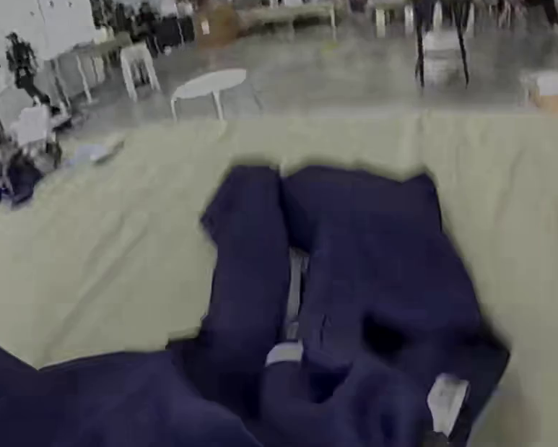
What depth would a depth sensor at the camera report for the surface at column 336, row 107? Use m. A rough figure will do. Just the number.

2.6

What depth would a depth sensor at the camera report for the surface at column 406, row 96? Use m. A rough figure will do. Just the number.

2.6

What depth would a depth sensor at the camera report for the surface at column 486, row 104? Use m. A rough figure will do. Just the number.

2.3

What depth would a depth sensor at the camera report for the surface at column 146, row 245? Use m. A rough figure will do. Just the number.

0.6

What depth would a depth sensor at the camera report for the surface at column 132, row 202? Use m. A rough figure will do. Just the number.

0.7

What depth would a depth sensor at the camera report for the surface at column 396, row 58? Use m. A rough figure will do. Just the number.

3.8

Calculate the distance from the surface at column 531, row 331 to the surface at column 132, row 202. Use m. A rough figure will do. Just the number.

0.7

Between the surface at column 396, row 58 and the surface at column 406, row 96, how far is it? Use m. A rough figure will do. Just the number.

1.4

